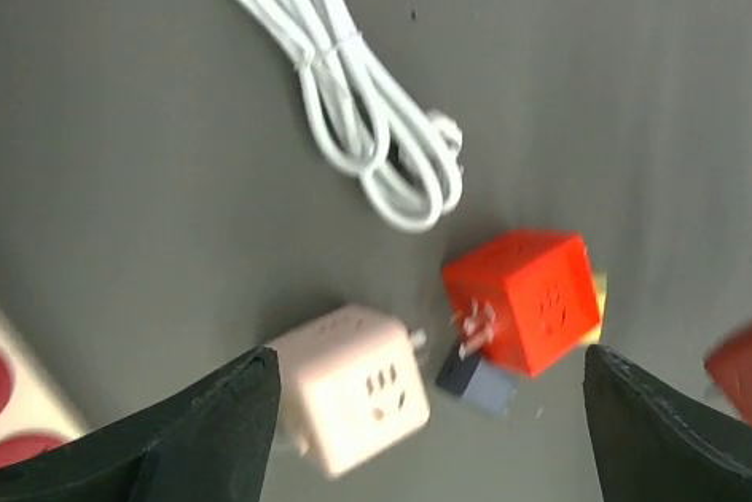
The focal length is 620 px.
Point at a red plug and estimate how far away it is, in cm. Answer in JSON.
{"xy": [521, 289], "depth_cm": 32.2}
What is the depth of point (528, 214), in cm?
39.5
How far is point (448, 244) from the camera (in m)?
0.365
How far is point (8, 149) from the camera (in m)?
0.241
